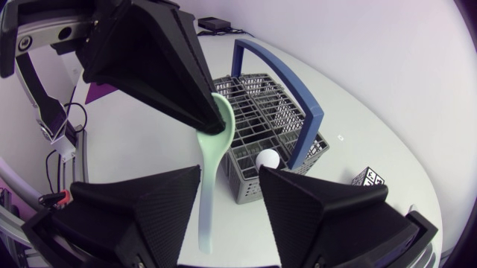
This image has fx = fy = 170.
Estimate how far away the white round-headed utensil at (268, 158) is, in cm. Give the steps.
True size ≈ 2.7 cm
Opposite edges: (255, 160), (279, 157)
Size in the image = √((279 - 255)² + (160 - 157)²) = 24 px
Distance from the camera = focal length × true size / size in the image = 170 × 2.7 / 24 = 19.1 cm
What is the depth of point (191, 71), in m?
0.078
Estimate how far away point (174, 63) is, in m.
0.072
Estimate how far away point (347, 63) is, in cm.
51.2
